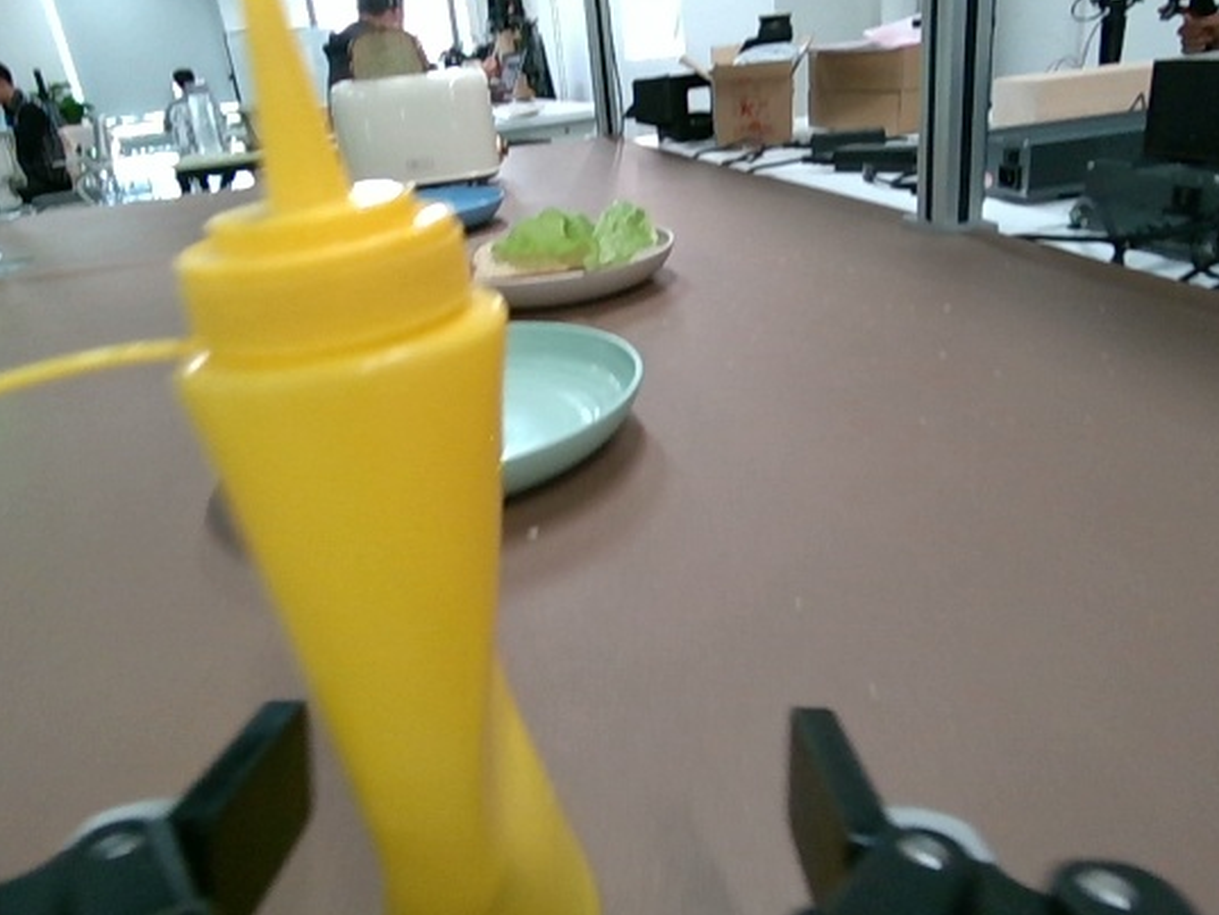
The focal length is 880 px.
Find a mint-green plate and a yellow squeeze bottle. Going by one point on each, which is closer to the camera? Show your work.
Mint-green plate: pixel (575, 378), depth: about 45.2 cm
Yellow squeeze bottle: pixel (339, 378), depth: about 10.4 cm
Compare the depths: 10.4 < 45.2
Answer: yellow squeeze bottle
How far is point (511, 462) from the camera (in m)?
0.33
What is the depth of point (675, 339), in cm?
53.2
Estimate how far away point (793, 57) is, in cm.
143.0
